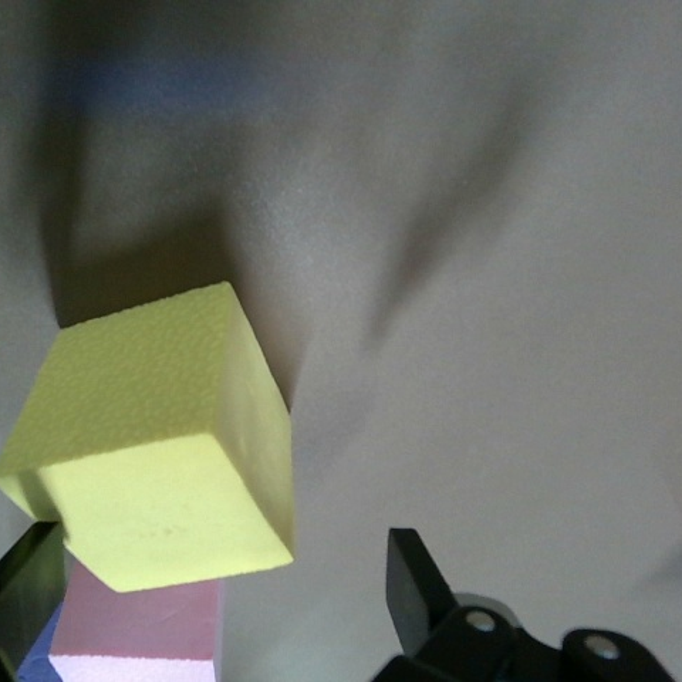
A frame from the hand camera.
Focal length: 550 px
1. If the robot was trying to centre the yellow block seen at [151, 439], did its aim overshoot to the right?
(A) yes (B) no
A
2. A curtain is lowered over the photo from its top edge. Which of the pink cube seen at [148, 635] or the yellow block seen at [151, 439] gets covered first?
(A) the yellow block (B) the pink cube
A
